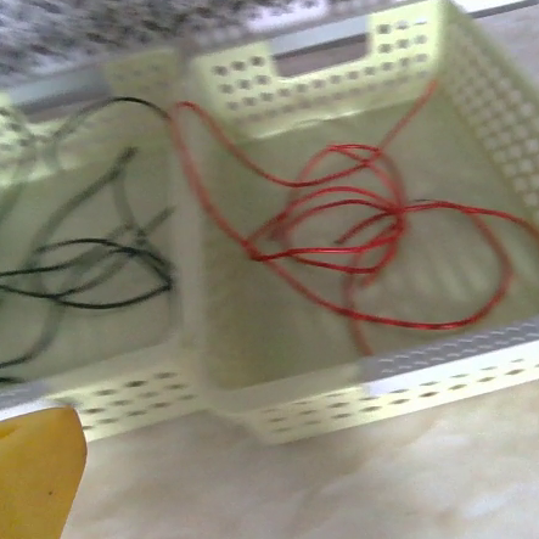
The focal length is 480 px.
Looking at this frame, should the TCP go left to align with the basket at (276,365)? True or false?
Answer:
true
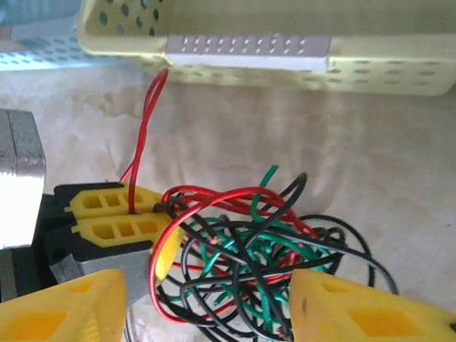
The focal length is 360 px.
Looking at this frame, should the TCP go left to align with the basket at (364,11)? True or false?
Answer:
false
